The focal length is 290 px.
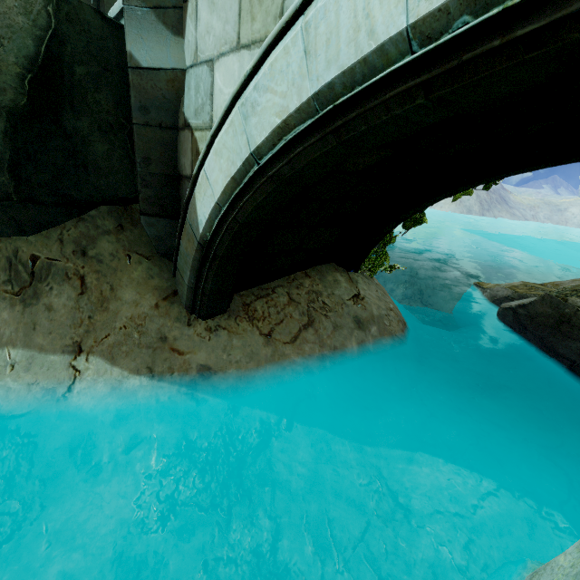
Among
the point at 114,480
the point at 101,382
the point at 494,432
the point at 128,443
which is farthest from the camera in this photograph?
the point at 494,432

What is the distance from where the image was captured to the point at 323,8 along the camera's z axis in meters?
1.78

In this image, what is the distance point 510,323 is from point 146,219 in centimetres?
831

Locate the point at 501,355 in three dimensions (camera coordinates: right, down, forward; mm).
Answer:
(4980, 1546, 6824)

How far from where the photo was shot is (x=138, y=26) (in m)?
3.55

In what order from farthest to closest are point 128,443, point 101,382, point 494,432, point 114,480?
point 494,432, point 101,382, point 128,443, point 114,480

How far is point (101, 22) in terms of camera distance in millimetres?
3746

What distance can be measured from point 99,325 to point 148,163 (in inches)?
97.1

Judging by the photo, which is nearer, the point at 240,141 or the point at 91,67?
the point at 240,141

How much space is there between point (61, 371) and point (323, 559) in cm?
400

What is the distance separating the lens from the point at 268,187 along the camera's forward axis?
9.19 feet

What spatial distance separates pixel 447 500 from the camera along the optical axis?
3773mm

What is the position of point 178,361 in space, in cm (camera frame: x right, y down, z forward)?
(-165, 106, 431)

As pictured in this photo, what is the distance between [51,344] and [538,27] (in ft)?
17.9

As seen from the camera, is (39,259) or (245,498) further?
(39,259)

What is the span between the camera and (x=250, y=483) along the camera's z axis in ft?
12.0

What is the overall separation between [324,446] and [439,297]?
2720cm

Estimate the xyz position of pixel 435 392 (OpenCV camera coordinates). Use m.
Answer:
(2.67, 1.89, 5.32)

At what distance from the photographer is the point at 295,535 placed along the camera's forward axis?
3.36 meters

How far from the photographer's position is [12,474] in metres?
3.25

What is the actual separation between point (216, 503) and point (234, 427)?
85 centimetres

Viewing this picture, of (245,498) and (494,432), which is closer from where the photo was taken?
(245,498)

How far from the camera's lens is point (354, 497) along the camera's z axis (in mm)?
3797
